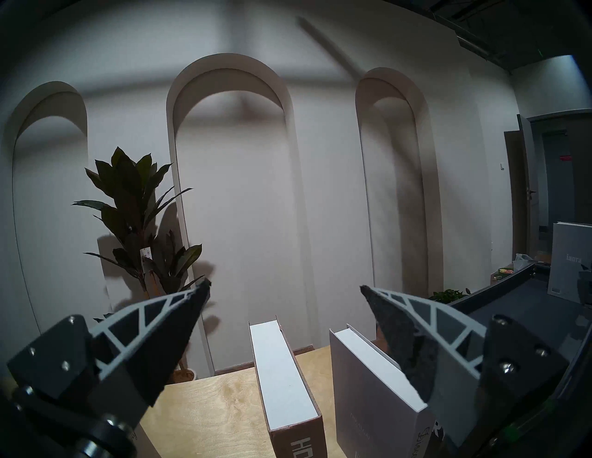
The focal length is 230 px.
(1) Give me the range from the camera to the spot at 485,134.
a: 437 centimetres
b: 239 centimetres
Solution: b
(2) Let me know whether the spot at 289,118 is farther from the camera than 300 centimetres.
a: Yes
b: No
Solution: b
(3) Judging by depth only, is the spot at 101,100 nearer to the viewer than the spot at 97,310?
a: No
b: Yes
Solution: b
(4) In terms of depth, which comes first from the camera: the spot at 128,393 or the spot at 125,227?
a: the spot at 125,227
b: the spot at 128,393
Solution: b
(5) How much is the distance from the spot at 206,385 to the spot at 97,310?
a: 137 centimetres
b: 90 centimetres
Solution: a
(6) For this image, determine the depth of the spot at 206,385.
a: 50 centimetres
b: 108 centimetres
Solution: a
(7) how far the spot at 289,118 from the spot at 485,134
a: 478 centimetres
b: 264 centimetres
Solution: b
(8) What is the Euclidean distance between the spot at 101,100 and the spot at 128,393?
a: 22 centimetres
b: 86 centimetres
c: 43 centimetres
d: 170 centimetres
Solution: d
